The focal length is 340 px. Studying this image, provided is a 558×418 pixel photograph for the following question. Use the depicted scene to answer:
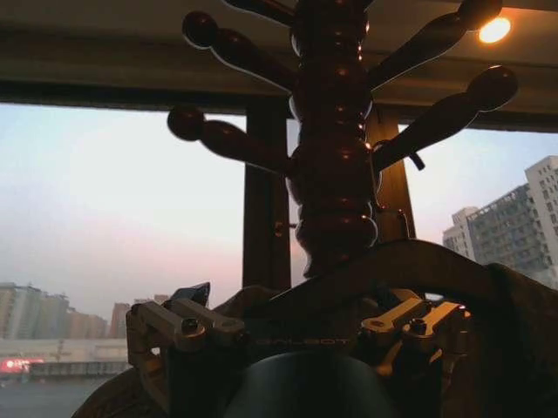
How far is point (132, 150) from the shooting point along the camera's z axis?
1463mm

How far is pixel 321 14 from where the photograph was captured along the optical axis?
13.13 inches

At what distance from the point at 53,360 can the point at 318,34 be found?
1360mm

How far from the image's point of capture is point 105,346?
1.204 m

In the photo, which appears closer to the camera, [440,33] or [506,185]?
[440,33]

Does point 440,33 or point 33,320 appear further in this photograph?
point 33,320

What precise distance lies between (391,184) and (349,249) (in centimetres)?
123.1

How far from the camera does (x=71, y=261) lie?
1.296m

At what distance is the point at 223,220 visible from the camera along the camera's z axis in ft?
4.526

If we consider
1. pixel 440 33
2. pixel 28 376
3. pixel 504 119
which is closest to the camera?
pixel 440 33

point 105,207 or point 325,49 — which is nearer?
point 325,49

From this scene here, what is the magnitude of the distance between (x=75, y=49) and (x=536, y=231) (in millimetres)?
2109

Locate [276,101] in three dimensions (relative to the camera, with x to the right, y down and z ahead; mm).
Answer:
(18, -481, 1496)

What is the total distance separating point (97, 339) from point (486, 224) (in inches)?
63.55

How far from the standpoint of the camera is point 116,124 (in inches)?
59.15

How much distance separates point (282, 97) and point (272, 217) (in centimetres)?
54.3

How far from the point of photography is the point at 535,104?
161.0 cm

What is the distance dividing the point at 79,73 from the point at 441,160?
1616 mm

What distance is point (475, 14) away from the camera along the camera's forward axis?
270 millimetres

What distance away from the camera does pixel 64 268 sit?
1286mm

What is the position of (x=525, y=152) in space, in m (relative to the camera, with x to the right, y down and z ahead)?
(1.211, -0.281, 1.622)

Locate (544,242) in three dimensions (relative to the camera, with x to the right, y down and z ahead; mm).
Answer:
(1180, 135, 1467)

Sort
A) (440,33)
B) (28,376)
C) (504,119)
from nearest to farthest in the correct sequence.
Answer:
(440,33), (28,376), (504,119)
